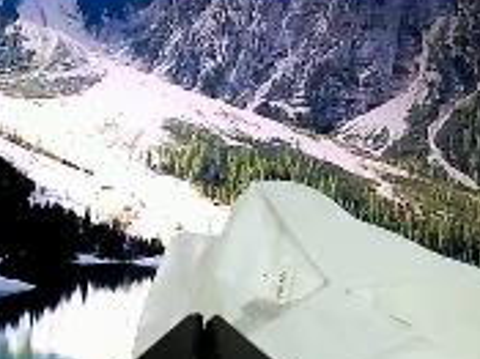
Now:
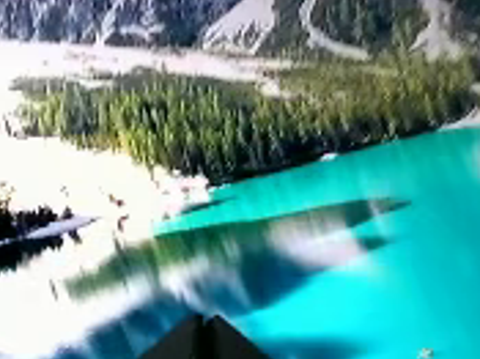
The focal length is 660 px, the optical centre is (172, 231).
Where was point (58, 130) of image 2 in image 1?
[191, 174]
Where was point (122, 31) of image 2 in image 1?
[271, 103]
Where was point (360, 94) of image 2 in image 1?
[461, 218]
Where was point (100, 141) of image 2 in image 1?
[223, 194]
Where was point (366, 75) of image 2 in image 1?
[470, 202]
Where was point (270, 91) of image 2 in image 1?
[383, 193]
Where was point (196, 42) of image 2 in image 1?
[331, 132]
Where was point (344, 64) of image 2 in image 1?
[454, 187]
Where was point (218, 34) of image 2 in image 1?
[352, 129]
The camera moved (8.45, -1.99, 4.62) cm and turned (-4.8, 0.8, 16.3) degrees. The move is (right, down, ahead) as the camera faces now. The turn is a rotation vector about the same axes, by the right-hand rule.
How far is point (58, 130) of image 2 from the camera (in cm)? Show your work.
Same point in image 1: (191, 174)
Lens distortion: small
Corrected for the turn = (191, 174) rotated by (4.8, -0.8, -16.3) degrees = (157, 117)
Parallax in x = 157 - 58 = 99 px
Pixels from centre = 157 - 172 = -15 px
Depth = (focal length * move right - pixels from centre * move ahead) / parallax = (660 * 8.45 - (-15) * 4.62) / 99 = (5577 - (-69.3)) / 99 = 5646.3 / 99 = 57.0 cm
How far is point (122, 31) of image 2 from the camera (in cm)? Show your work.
Same point in image 1: (271, 103)
Lens distortion: small
Corrected for the turn = (271, 103) rotated by (4.8, -0.8, -16.3) degrees = (215, 24)
Parallax in x = 215 - 122 = 93 px
Pixels from centre = 215 - 172 = 43 px
Depth = (focal length * move right - pixels from centre * move ahead) / parallax = (660 * 8.45 - 43 * 4.62) / 93 = (5577 - 198.66) / 93 = 5378.34 / 93 = 57.8 cm
